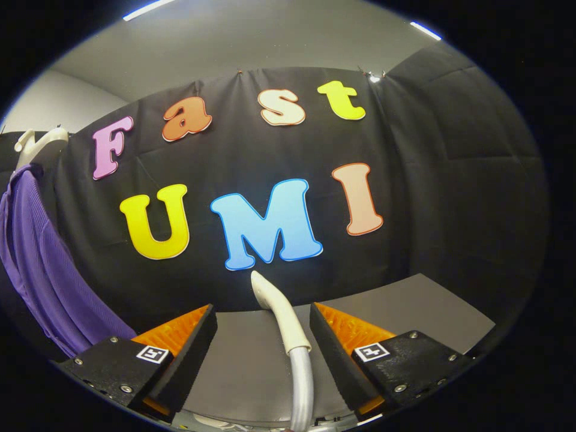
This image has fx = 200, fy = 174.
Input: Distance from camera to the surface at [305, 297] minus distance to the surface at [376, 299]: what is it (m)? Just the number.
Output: 0.351
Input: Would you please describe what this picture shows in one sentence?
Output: A fisheye view from a gripper shows colourful letters spelling "Fast UMI" on a black cloth backdrop, with a purple cloth hanging at the left and a pale, curved nozzle-like object in front of a grey surface.
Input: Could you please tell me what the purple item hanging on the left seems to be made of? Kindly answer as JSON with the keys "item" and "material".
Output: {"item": "purple hanging item", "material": "fabric"}
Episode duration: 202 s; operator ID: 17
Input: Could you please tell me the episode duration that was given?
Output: 202 s
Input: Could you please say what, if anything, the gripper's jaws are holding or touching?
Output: Nothing; the jaws are open.
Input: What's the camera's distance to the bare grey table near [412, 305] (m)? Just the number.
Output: 0.281
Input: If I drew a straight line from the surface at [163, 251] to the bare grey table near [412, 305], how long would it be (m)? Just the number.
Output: 0.793
